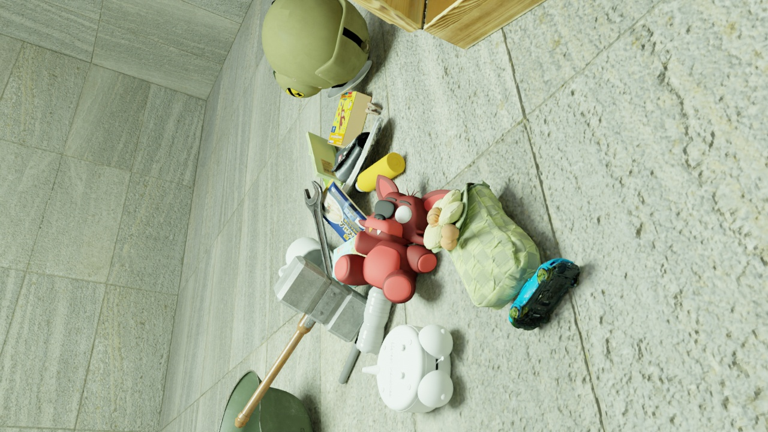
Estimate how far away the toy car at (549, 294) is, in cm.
64.5
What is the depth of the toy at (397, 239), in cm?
90.8
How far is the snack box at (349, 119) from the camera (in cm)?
129.0
